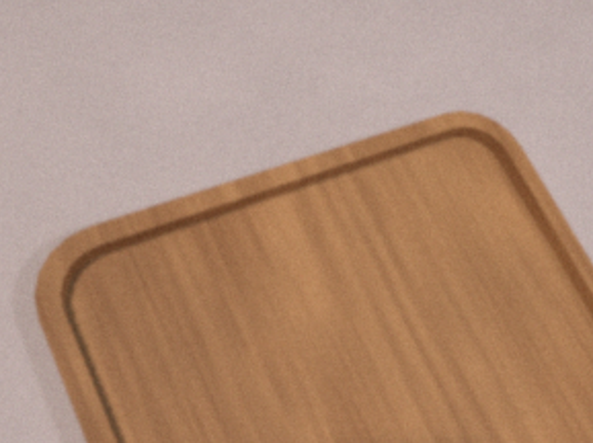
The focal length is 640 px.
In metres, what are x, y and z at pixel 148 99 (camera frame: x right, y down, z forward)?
(-0.052, -0.043, 0.243)

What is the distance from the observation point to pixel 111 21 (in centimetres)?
25.5

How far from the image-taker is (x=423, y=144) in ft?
0.813

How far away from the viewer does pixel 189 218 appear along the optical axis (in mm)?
216

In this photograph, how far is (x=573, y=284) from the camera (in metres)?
0.232

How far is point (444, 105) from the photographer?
0.264 m

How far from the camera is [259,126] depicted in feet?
0.805

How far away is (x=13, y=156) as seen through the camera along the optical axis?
22.5cm

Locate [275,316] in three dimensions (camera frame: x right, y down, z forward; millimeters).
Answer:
(-7, 32, 210)

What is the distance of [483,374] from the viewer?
212mm
